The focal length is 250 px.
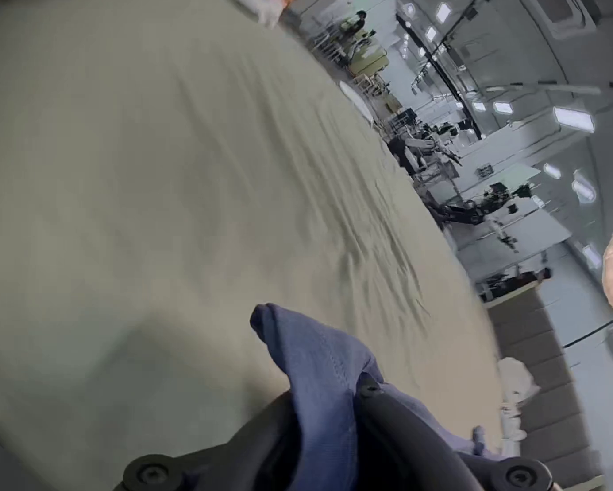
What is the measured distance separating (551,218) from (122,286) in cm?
397.4

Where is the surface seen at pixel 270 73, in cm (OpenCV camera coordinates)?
(-9.9, -41.3, 51.7)

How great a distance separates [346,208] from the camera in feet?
1.470

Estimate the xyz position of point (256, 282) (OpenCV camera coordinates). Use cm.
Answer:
(-4.7, 3.3, 23.0)

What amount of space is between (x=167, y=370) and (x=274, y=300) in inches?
4.65

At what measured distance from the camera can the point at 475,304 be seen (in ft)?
3.502

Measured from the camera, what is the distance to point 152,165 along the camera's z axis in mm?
200

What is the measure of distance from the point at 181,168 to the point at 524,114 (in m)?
7.616

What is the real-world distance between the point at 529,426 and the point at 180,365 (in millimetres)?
1278

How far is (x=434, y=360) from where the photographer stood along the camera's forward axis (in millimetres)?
427

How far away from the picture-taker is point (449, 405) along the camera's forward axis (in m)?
0.381

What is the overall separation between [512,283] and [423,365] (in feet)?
14.216

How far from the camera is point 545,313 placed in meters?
0.864

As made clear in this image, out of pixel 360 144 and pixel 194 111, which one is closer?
pixel 194 111

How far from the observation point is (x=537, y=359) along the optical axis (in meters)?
0.744

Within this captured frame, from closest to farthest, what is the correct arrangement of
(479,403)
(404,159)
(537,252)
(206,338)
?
(206,338) < (479,403) < (537,252) < (404,159)

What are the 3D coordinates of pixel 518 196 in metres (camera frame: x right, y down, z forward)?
(2.444, -0.645, 2.182)

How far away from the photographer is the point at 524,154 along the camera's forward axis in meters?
4.217

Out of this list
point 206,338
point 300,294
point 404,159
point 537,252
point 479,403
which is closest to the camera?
point 206,338

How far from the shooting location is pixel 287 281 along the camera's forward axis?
258 millimetres

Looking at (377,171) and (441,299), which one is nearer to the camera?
(441,299)

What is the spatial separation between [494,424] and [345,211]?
0.905m

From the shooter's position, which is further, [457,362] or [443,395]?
[457,362]
